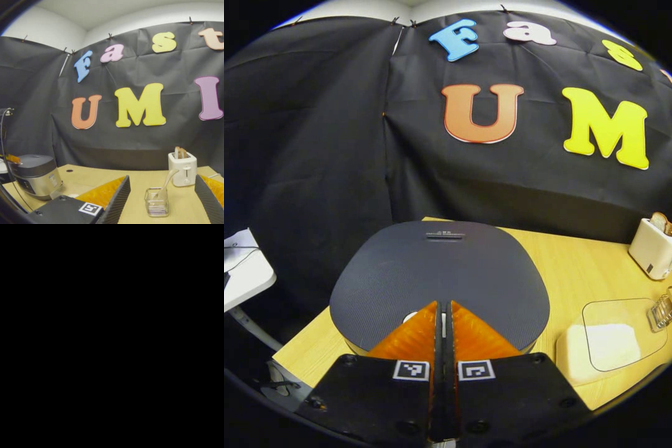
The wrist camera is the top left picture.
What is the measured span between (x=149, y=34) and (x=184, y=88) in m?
0.692

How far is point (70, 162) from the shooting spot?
1167 mm

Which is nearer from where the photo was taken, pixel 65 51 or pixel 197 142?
pixel 197 142

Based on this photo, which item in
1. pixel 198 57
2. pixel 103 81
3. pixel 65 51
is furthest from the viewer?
pixel 65 51

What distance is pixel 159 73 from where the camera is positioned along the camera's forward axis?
0.845m

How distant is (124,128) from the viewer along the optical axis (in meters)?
0.905

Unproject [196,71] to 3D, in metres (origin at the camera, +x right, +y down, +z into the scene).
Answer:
(0.507, -0.317, 0.698)

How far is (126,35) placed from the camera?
3.696ft

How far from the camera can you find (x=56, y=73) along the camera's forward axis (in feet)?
4.757

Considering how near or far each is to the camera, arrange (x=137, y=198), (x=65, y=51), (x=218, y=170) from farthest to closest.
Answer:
(x=65, y=51), (x=218, y=170), (x=137, y=198)

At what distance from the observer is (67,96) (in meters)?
1.330

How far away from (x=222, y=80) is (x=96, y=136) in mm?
988

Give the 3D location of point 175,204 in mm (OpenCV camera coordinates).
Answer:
(194, 377, 322)

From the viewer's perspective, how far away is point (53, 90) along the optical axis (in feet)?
4.603

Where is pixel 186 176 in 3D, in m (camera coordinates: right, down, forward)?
(0.310, 0.323, 0.448)

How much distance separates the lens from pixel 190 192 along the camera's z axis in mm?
387

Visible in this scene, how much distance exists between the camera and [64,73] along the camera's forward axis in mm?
1459

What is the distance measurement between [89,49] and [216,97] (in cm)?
138.1

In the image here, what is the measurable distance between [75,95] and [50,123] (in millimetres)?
434

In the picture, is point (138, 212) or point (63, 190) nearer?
point (138, 212)

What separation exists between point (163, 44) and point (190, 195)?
113.7 cm

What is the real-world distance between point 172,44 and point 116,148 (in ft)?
3.234

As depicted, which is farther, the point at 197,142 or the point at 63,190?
the point at 197,142
